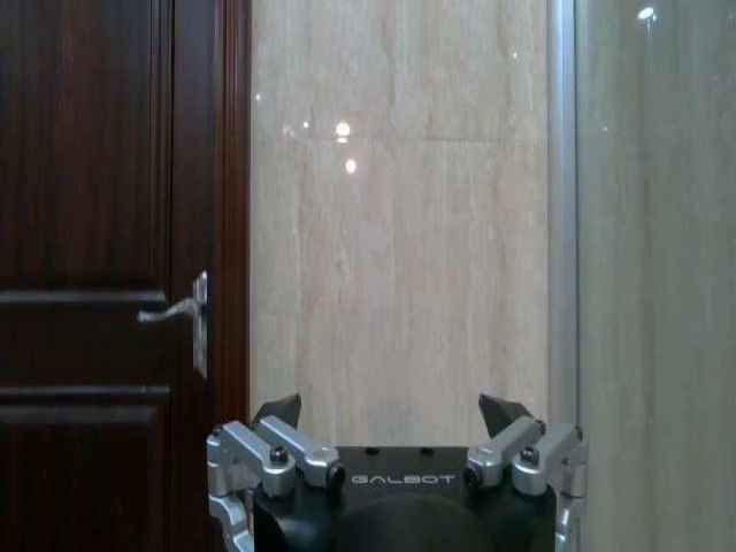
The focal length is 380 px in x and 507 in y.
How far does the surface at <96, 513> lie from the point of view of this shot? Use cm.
approx. 72.3 centimeters
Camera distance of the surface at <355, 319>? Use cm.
approx. 63.3 centimeters
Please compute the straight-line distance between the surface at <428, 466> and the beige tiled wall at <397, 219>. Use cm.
approx. 52.0 centimeters
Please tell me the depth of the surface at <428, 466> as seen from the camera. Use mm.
approx. 135 millimeters
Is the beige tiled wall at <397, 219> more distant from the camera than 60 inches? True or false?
false
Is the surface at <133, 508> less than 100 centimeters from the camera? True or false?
true
